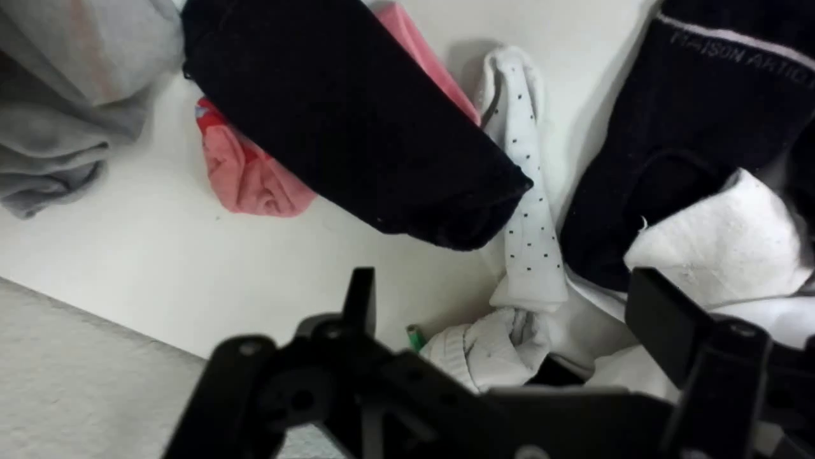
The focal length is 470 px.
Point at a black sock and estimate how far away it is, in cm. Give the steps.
Position in the image: (356, 121)
Opposite edges: (296, 175), (400, 45)
Apparent size = sqrt((400 - 296)**2 + (175 - 45)**2) = 166 px
Actual size ~ 7.6 cm
Distance from the camera = focal length * actual size / apparent size = 470 * 7.6 / 166 = 21.5 cm
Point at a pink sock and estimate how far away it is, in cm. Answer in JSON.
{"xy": [258, 184], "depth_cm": 23.4}
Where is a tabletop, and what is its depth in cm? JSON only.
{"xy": [268, 274], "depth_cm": 29.6}
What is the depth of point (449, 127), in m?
0.207
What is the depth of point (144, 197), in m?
0.267
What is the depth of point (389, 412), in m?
0.089
